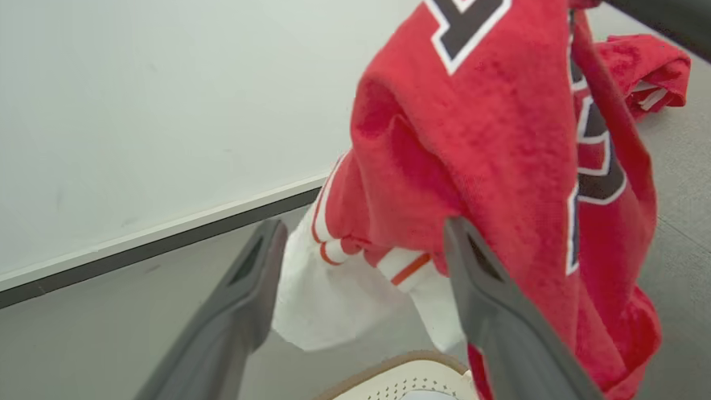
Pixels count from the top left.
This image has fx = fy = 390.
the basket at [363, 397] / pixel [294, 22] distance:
0.574 m
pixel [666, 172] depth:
0.436 m
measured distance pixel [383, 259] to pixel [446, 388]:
0.421 m
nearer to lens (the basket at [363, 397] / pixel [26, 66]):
the basket at [363, 397]
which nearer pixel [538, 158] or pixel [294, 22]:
pixel [538, 158]
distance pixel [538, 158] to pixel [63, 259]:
0.819 m
